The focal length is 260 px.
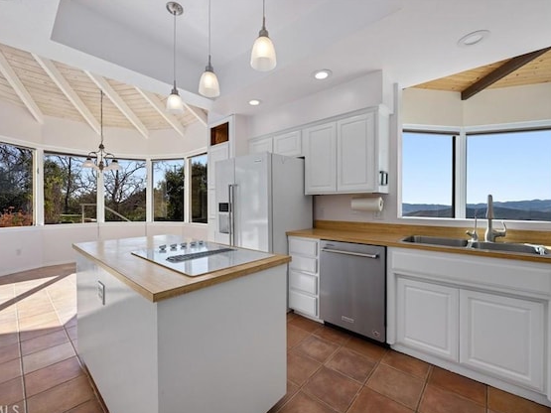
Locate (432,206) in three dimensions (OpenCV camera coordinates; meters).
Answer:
(2.30, -0.01, 3.91)

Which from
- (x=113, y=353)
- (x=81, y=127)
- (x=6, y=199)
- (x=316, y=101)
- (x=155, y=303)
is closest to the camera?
(x=155, y=303)

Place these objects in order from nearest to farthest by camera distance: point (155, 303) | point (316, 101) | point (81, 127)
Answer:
point (155, 303) < point (316, 101) < point (81, 127)

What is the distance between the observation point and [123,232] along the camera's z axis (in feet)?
19.1

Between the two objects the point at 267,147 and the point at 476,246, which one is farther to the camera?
the point at 267,147

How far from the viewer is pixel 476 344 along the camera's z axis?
74.1 inches

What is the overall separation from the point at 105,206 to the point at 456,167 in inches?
264

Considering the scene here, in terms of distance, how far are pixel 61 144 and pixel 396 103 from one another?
5.99 meters

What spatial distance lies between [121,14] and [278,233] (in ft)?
8.50

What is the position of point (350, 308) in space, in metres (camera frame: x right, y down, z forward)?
(0.70, 0.95, 2.46)

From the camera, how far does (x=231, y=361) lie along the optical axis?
51.0 inches

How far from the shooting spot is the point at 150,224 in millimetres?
5989

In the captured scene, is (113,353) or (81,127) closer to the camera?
(113,353)

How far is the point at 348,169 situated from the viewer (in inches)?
113

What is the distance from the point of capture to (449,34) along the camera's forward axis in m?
2.08

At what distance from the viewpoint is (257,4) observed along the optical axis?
230 centimetres

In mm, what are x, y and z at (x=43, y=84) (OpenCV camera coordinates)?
(-3884, -2031, 4287)

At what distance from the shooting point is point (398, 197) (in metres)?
2.86

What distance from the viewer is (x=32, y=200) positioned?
4.75 metres

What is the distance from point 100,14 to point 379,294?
3.55 metres

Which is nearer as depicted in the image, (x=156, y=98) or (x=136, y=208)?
(x=156, y=98)

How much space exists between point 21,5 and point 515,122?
5439mm

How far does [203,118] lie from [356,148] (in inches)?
118
